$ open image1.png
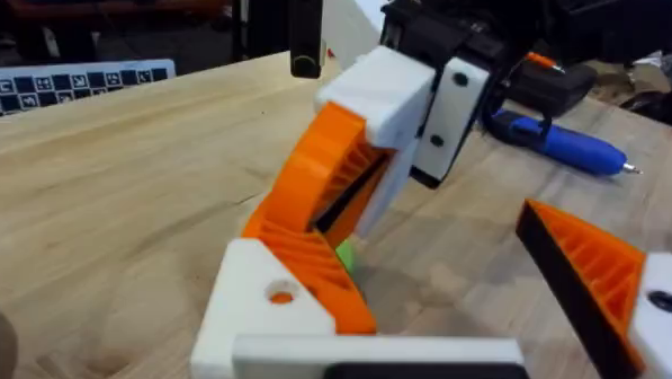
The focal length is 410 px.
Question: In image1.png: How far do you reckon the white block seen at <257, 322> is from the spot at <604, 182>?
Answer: 616 mm.

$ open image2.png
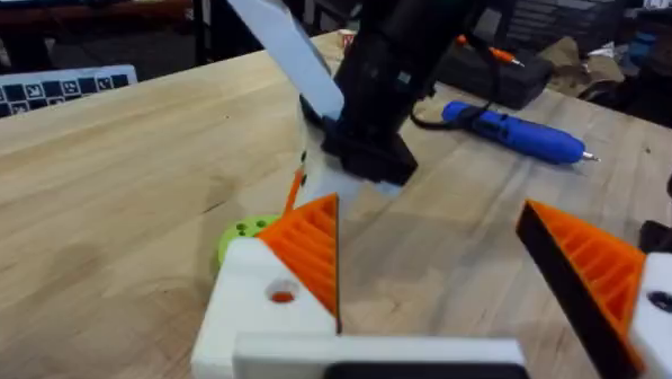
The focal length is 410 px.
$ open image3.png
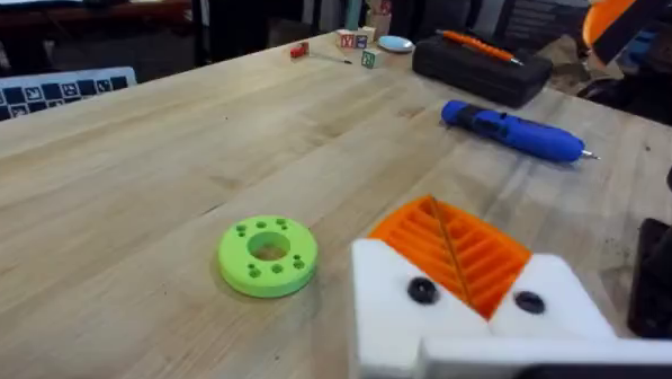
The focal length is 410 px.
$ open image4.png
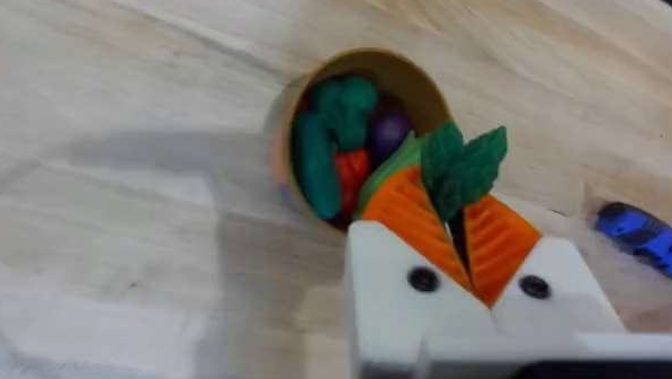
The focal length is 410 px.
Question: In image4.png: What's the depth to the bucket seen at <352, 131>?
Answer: 325 mm.

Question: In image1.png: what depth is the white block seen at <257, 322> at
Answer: 101 mm.

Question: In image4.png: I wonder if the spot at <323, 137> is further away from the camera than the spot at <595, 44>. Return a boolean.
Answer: False

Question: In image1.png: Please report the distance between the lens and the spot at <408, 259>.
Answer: 402 mm.

